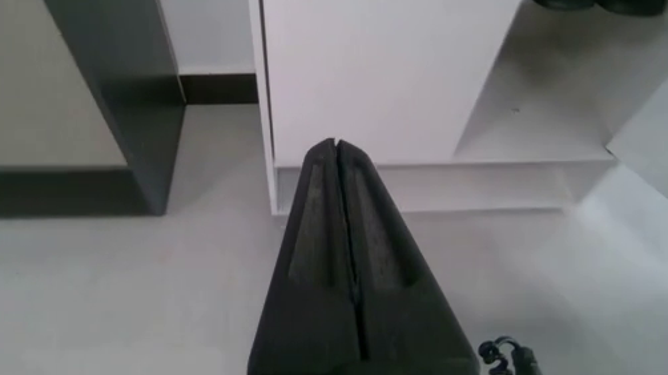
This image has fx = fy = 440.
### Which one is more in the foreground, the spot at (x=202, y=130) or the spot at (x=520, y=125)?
The spot at (x=520, y=125).

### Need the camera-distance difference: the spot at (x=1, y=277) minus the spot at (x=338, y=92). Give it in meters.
0.12 m.

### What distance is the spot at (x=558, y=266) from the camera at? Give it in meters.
0.79 m.

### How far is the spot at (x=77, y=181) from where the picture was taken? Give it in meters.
0.75 m.

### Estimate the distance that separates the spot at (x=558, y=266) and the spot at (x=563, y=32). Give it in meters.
0.42 m.

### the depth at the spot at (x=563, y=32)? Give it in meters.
0.80 m.

